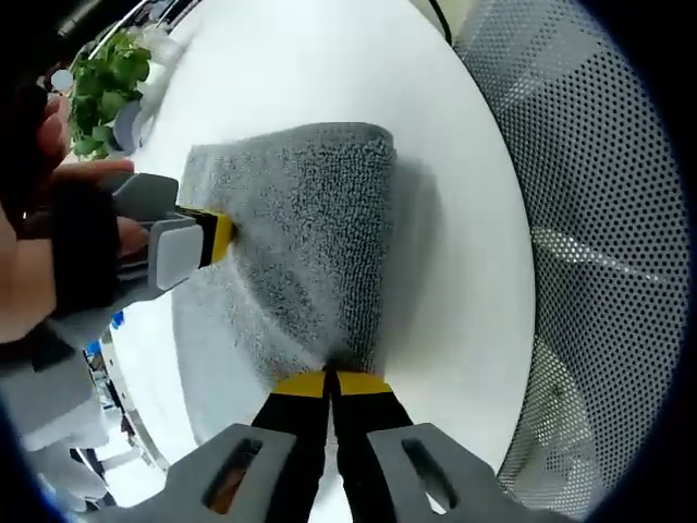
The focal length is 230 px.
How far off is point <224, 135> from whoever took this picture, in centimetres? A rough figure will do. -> 16 centimetres
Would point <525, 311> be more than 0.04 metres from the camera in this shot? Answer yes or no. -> Yes
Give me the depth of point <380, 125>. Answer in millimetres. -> 105 millimetres
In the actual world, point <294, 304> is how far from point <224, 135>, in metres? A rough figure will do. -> 0.16 metres
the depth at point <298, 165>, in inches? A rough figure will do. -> 5 inches
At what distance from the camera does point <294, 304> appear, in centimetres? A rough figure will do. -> 12 centimetres
